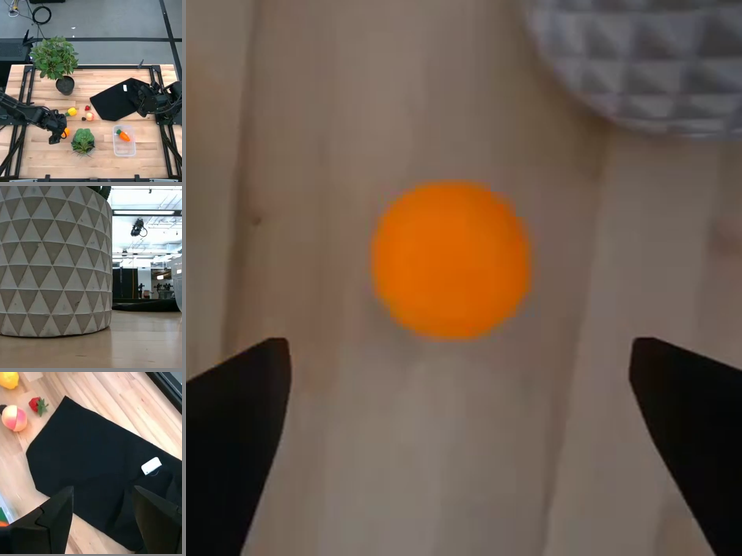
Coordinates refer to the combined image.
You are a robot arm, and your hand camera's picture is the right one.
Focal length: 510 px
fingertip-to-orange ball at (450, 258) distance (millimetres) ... 51
